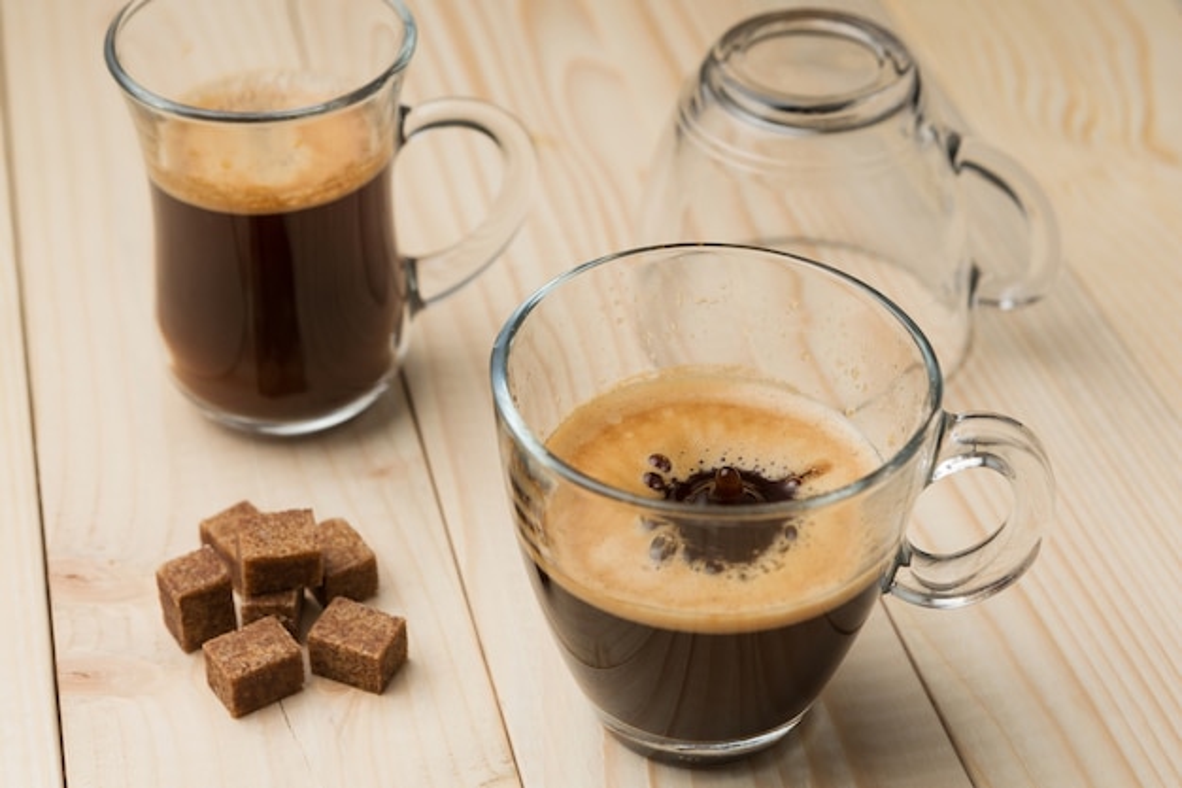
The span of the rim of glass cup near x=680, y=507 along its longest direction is 8 cm.
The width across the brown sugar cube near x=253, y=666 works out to 2 cm.
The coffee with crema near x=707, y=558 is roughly 7 cm across.
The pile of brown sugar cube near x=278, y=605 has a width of 5 cm.
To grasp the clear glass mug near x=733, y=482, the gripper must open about 11 cm.
